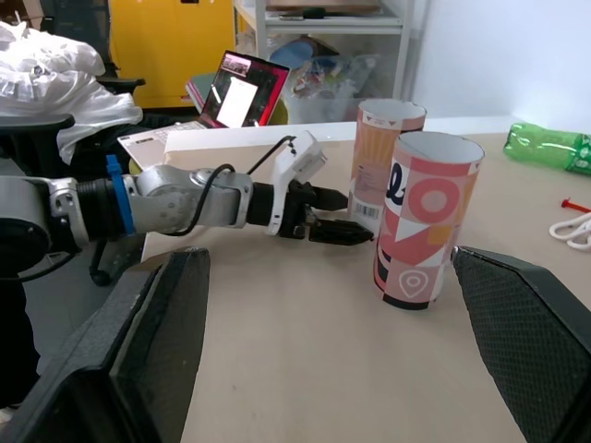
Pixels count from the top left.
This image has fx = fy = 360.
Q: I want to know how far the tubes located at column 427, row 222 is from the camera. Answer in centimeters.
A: 29.1 centimeters from the camera.
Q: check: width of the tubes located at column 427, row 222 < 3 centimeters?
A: No
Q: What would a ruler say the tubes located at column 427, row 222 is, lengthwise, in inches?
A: I'd say 6.3 inches.
